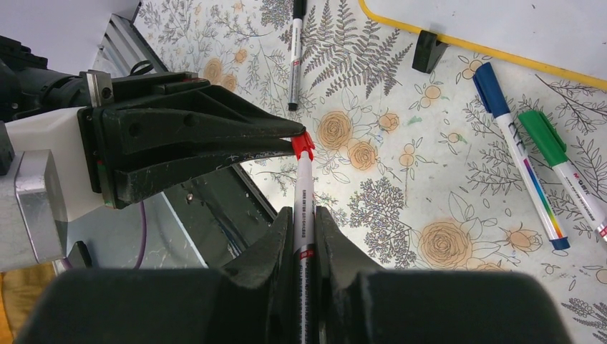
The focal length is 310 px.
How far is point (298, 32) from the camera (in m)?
0.336
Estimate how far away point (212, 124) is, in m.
0.193
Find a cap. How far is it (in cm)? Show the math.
Position in the image: (550, 145)
Opposite edges: (528, 111), (562, 162)
Size in the image = sqrt((562 - 528)^2 + (162 - 111)^2) = 61 px
Actual size ≈ 4.0 cm
Distance = focal length * actual size / size in the image = 310 * 4.0 / 61 = 20.3 cm
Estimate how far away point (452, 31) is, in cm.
22.9
